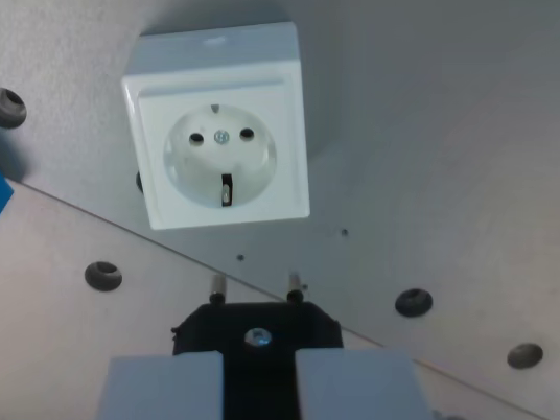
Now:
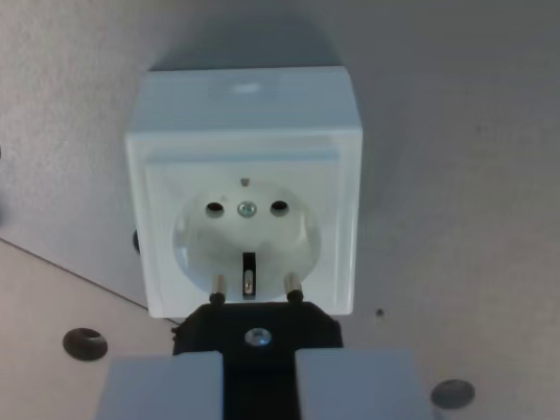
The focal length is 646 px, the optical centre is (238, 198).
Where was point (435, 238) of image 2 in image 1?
[383, 163]
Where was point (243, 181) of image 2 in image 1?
[214, 107]
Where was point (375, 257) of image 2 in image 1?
[336, 183]
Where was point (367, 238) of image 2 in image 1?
[327, 167]
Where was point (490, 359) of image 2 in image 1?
[442, 269]
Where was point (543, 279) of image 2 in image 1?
[477, 194]
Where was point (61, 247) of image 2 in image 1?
[78, 190]
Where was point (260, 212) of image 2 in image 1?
[232, 139]
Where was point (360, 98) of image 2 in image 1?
[310, 48]
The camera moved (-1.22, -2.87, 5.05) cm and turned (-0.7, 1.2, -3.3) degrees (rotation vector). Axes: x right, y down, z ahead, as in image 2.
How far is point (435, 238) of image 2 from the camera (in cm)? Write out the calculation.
Match in image 1: (383, 163)
Lens distortion: small
Corrected for the turn = (383, 163) rotated by (0.7, -1.2, 3.3) degrees = (371, 163)
Shift in y = 163 - 238 = -75 px
Pixels from centre = 163 - 198 = -35 px
Depth = (focal length * move down - pixels from centre * move ahead) / shift = (646 * (-2.87) - (-35) * 5.05) / (-75) = (-1854.02 - (-176.75)) / (-75) = -1677.27 / (-75) = 22.4 cm
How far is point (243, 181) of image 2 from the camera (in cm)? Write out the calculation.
Match in image 1: (214, 107)
Lens distortion: small
Corrected for the turn = (214, 107) rotated by (0.7, -1.2, 3.3) degrees = (206, 97)
Shift in y = 97 - 181 = -84 px
Pixels from centre = 97 - 198 = -101 px
Depth = (focal length * move down - pixels from centre * move ahead) / shift = (646 * (-2.87) - (-101) * 5.05) / (-84) = (-1854.02 - (-510.05)) / (-84) = -1343.97 / (-84) = 16.0 cm
